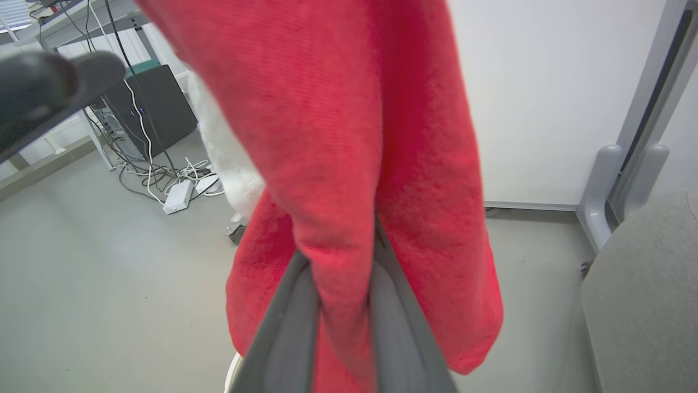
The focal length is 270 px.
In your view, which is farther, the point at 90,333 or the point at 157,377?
the point at 90,333

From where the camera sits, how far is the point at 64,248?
1063mm

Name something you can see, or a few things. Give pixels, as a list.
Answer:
- garment (328, 109)

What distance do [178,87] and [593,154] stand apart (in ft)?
7.44

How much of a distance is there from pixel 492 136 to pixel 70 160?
2.79m

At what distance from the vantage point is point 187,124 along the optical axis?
1968mm

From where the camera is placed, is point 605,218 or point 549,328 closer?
point 549,328

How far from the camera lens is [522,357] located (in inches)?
18.58

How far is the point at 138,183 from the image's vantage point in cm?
139.4

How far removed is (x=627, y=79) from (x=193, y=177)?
151.0cm

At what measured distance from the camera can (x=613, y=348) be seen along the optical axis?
310 millimetres

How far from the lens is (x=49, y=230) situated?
1.22 metres

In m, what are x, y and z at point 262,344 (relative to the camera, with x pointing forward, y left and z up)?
(0.054, 0.017, -0.031)

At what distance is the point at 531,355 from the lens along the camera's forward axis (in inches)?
18.56

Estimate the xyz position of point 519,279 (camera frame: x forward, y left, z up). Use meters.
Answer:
(0.589, -0.391, -0.192)

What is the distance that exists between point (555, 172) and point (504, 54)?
29.7 centimetres

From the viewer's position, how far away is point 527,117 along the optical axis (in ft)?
1.76

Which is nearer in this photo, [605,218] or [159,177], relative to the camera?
[605,218]
